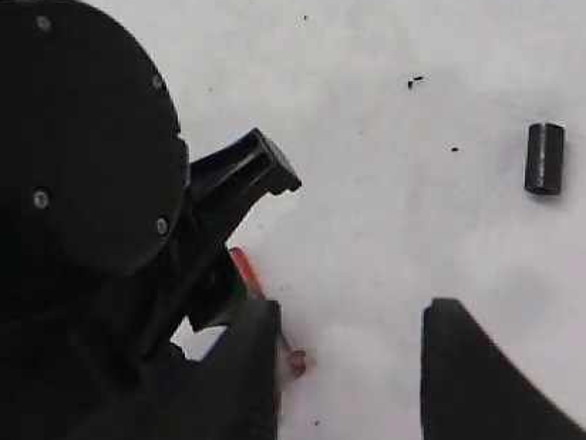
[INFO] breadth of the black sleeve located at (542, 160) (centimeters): 2
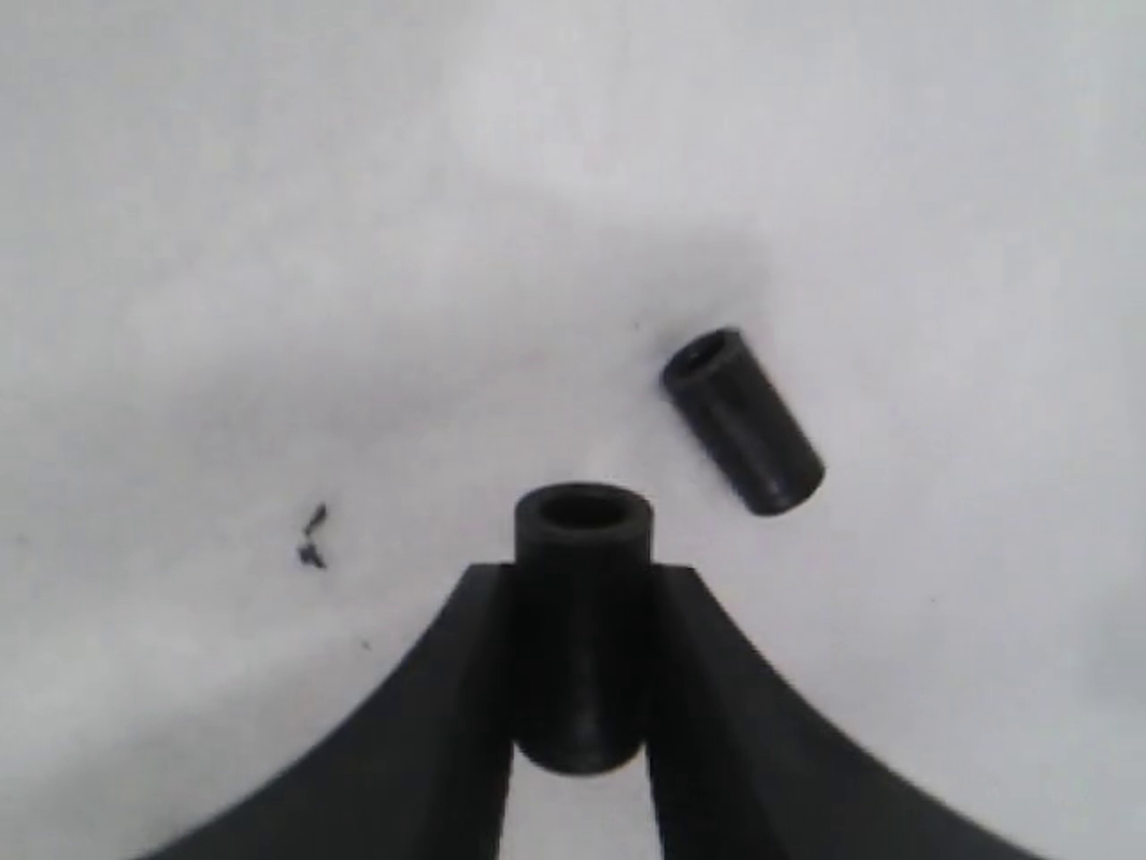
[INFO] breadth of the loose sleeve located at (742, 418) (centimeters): 2
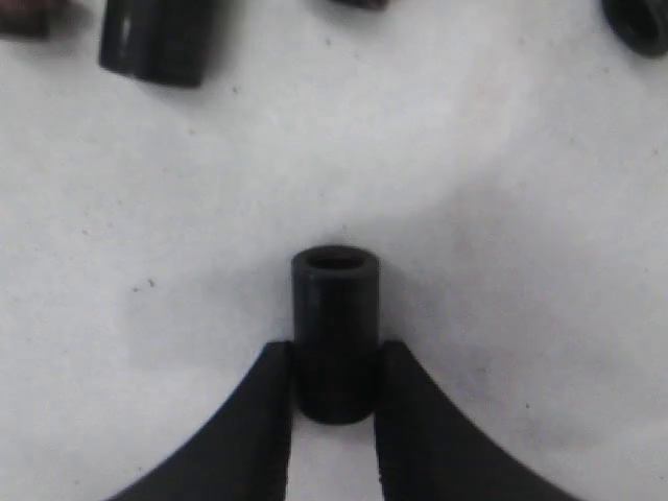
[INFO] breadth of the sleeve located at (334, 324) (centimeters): 2
